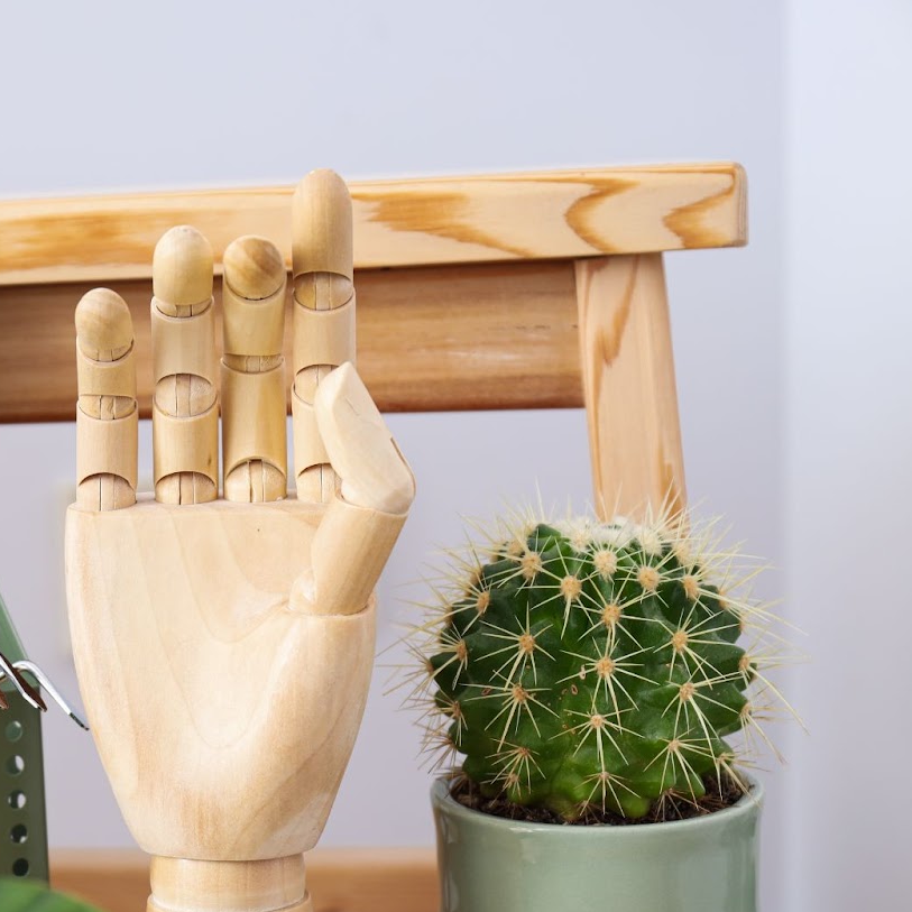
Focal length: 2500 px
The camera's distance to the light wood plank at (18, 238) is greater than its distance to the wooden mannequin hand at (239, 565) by 0.15 metres.
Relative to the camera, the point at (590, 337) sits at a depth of 0.88 metres.
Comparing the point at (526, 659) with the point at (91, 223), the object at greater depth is the point at (91, 223).
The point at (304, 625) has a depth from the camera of 0.72 metres.
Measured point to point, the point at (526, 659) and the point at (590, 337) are 0.17 metres apart.
